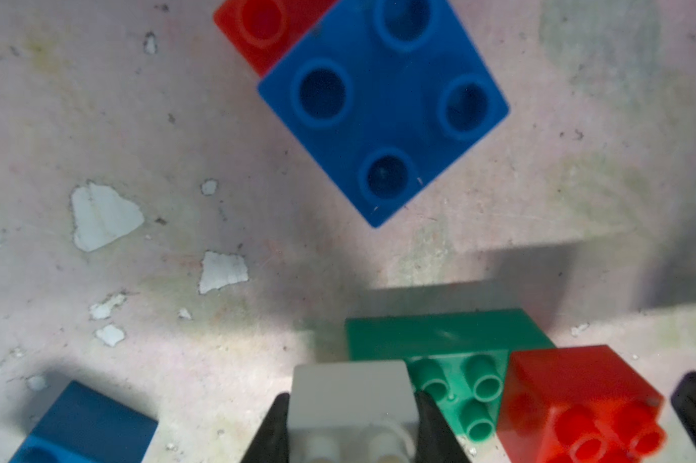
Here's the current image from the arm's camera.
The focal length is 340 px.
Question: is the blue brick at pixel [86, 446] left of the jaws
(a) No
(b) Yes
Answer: b

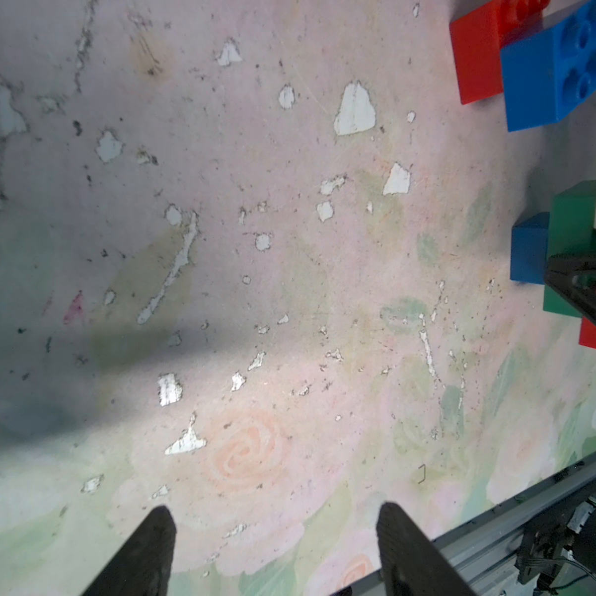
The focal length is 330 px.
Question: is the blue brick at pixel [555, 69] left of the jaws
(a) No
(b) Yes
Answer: a

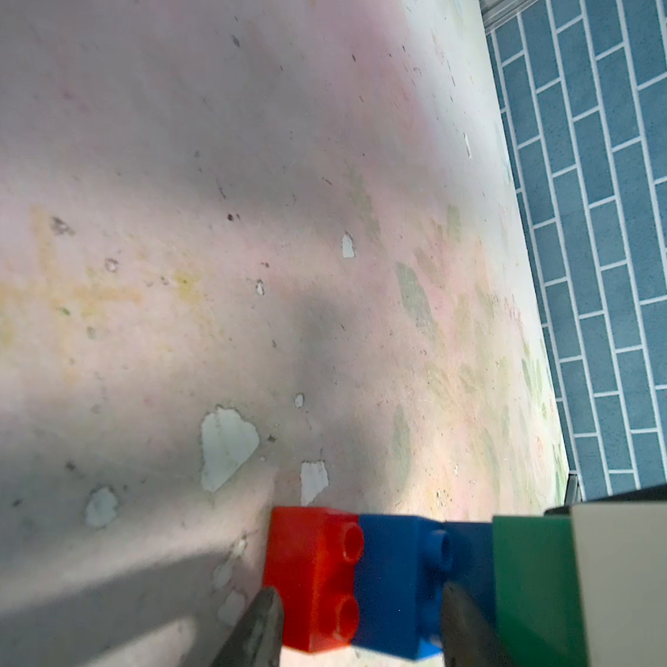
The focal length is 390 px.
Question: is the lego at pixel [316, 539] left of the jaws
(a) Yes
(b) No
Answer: a

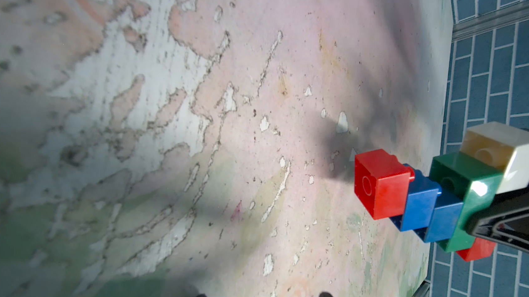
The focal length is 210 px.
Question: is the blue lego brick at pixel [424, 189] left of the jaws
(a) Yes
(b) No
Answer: b

